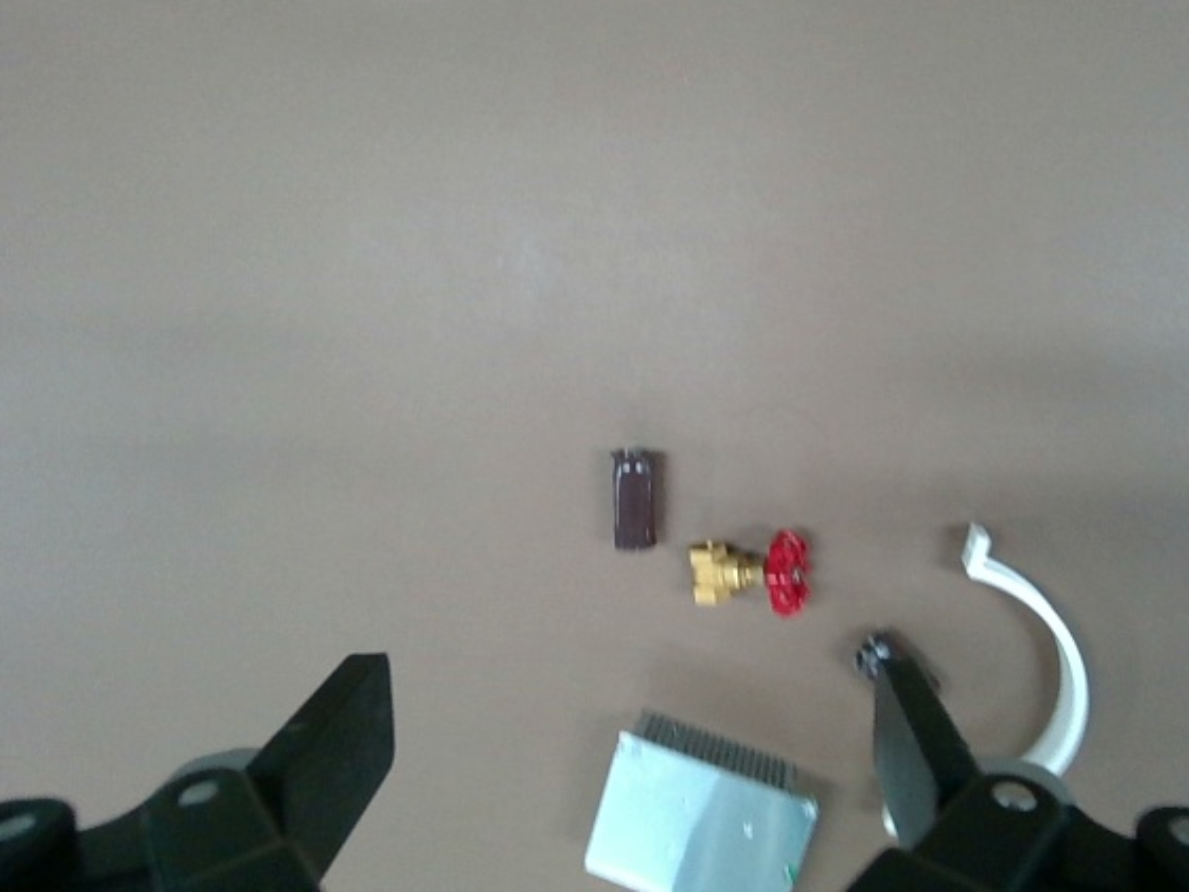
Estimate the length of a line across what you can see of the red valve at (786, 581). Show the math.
Real size: about 5.0 cm
Edge pixels: (786, 530), (786, 615)
Apparent size = 615 - 530 = 85 px
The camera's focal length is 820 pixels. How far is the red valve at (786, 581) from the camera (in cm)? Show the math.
Distance from the camera = focal length * real size / apparent size = 820 * 5.0 / 85 = 48.2 cm
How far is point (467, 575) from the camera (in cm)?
56.4
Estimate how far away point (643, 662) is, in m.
0.550
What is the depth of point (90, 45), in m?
0.571
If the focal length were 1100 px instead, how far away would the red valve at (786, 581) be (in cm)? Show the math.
Distance from the camera = focal length * real size / apparent size = 1100 * 5.0 / 85 = 64.7 cm
